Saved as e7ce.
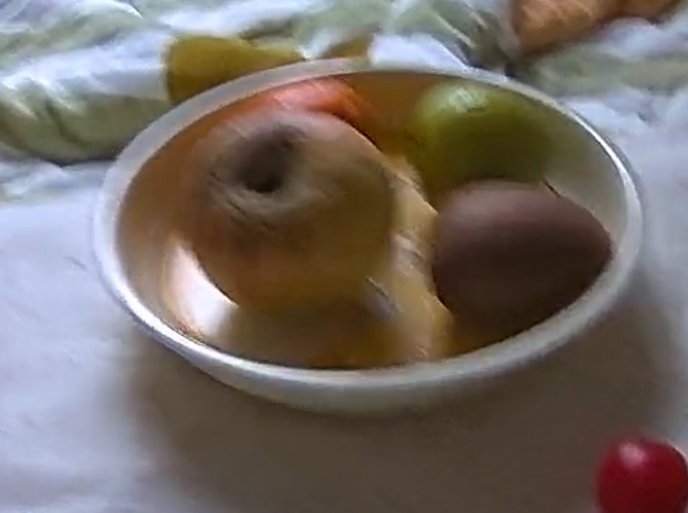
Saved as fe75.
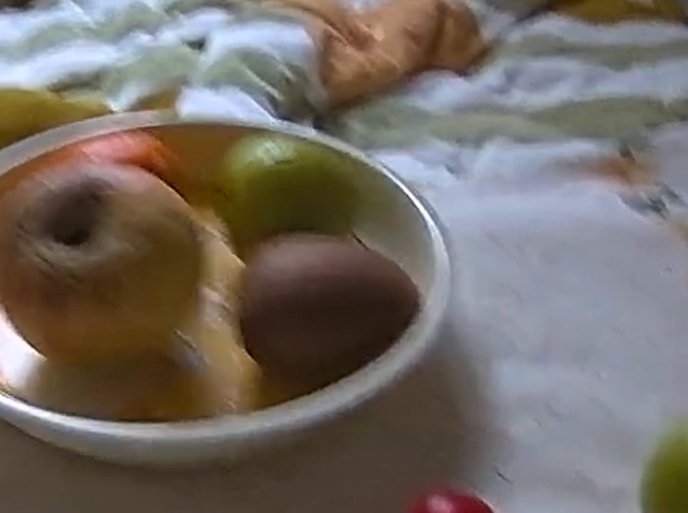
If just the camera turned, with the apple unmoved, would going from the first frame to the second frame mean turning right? Yes.
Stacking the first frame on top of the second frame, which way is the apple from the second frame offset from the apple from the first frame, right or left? Left.
